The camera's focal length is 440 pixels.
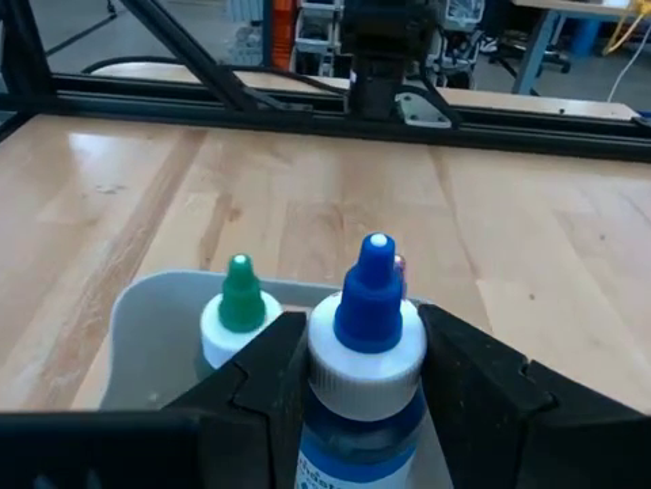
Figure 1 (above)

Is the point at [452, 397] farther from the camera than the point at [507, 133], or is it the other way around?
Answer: the point at [507, 133]
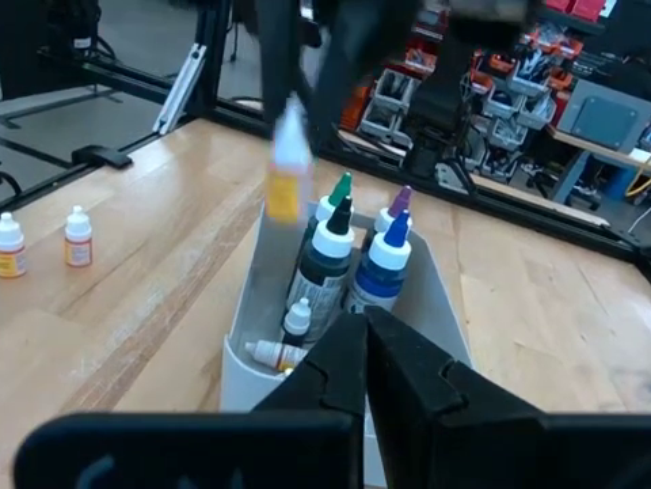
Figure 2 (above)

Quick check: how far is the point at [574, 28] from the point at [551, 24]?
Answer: 10 cm
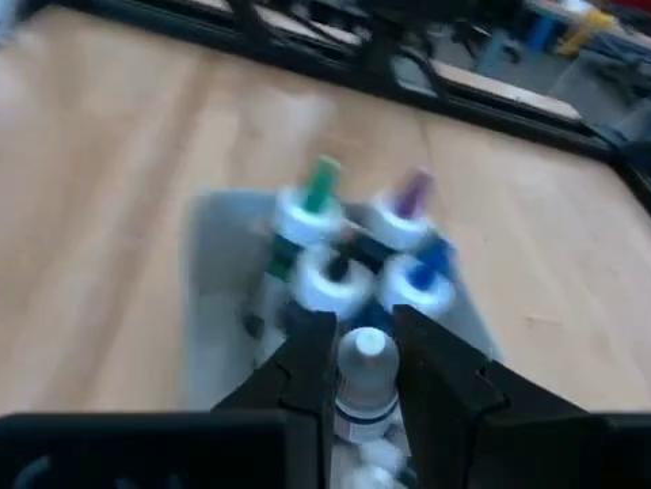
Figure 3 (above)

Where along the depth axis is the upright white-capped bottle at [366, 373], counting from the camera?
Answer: 9 cm
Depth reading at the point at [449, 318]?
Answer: 23 cm
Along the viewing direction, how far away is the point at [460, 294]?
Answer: 22 cm
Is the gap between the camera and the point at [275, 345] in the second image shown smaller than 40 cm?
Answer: yes
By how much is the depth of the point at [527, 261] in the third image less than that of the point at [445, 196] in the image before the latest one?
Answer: 28 cm
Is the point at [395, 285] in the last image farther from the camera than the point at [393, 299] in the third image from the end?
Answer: yes
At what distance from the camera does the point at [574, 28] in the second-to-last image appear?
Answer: 190 cm
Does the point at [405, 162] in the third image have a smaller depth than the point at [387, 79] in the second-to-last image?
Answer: yes
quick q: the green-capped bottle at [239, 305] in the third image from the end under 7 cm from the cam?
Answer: no
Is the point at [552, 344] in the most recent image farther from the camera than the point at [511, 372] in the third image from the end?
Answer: yes
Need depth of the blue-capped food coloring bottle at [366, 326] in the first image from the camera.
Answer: 9 cm
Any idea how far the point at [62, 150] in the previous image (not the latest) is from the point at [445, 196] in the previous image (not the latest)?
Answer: 213 cm
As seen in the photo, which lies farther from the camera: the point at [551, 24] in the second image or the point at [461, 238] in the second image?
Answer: the point at [551, 24] in the second image
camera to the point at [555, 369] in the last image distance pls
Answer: 31 cm
